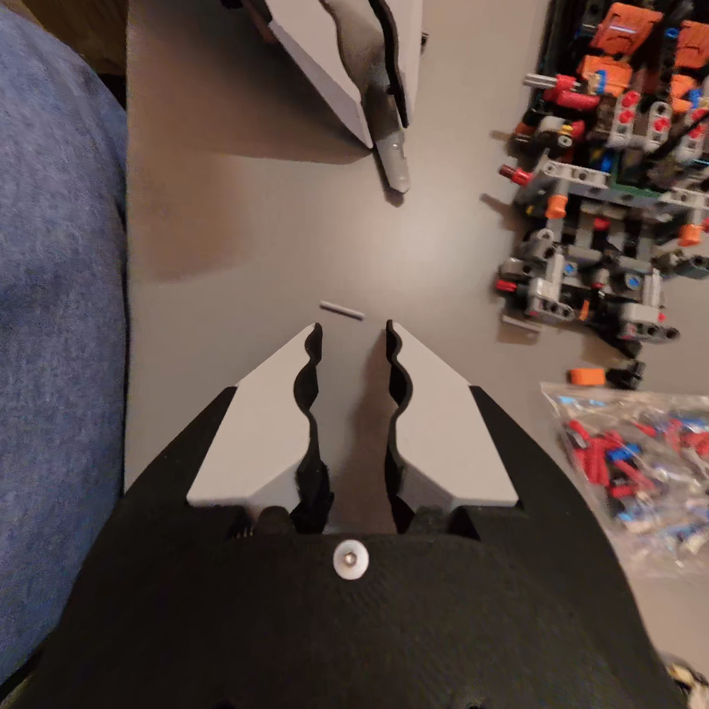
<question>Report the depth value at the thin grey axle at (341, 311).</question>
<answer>15.7cm.</answer>
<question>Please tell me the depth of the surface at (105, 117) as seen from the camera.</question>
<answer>15.9cm.</answer>
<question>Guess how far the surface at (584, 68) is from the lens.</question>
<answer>15.3cm.</answer>
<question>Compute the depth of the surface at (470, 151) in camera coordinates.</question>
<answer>16.9cm.</answer>
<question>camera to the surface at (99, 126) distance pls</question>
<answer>15.2cm.</answer>
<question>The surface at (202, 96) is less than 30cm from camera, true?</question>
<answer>Yes.</answer>
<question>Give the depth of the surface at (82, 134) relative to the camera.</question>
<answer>13.8cm.</answer>
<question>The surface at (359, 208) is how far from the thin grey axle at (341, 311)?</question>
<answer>5.9cm.</answer>
